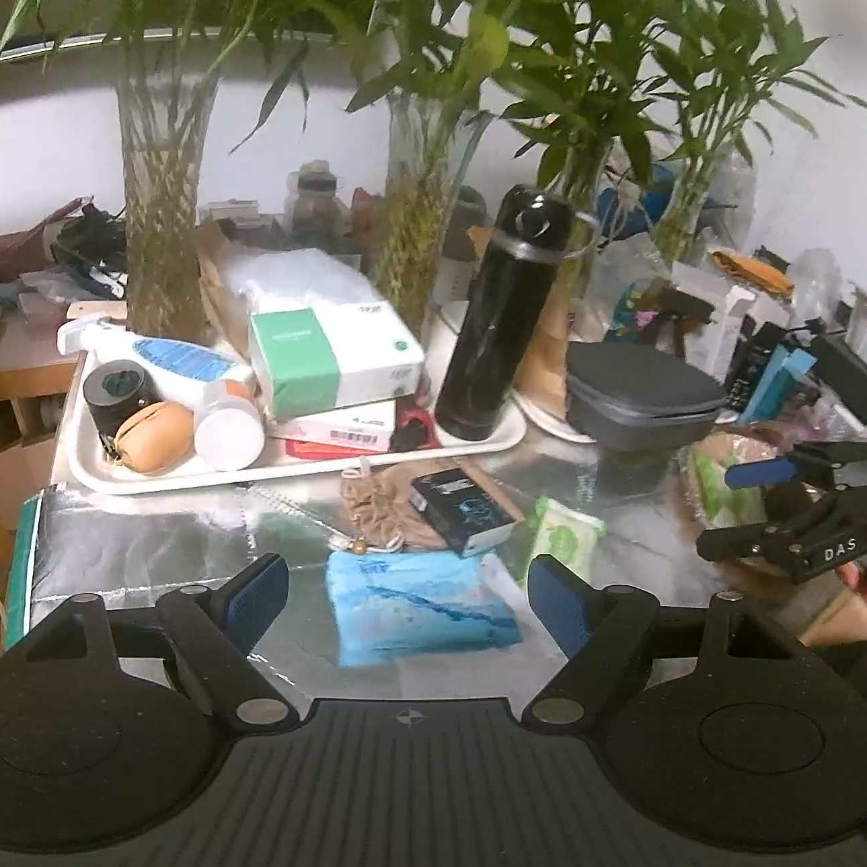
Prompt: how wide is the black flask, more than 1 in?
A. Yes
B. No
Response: A

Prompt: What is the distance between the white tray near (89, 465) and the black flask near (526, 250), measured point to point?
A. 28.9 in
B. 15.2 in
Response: B

